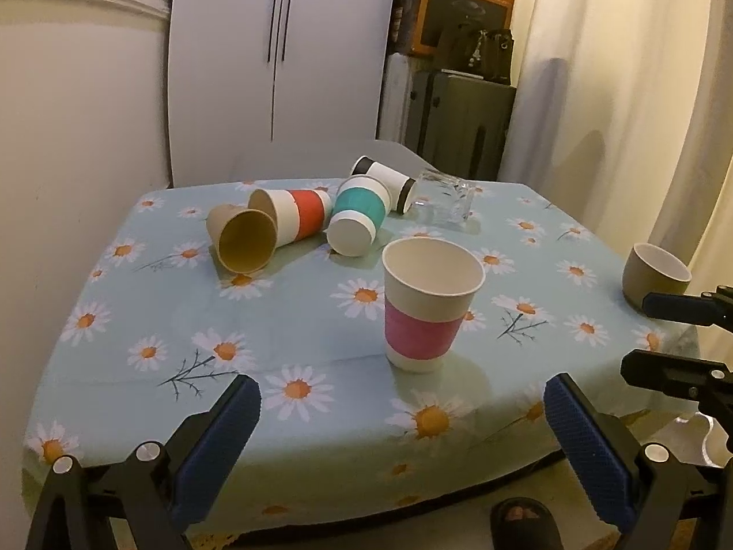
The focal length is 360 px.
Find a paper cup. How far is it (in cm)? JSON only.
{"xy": [433, 279], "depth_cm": 28.3}
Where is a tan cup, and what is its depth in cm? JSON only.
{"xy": [244, 235], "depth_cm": 36.4}
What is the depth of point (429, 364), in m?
0.278
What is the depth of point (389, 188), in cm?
50.6
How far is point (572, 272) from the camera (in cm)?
46.4
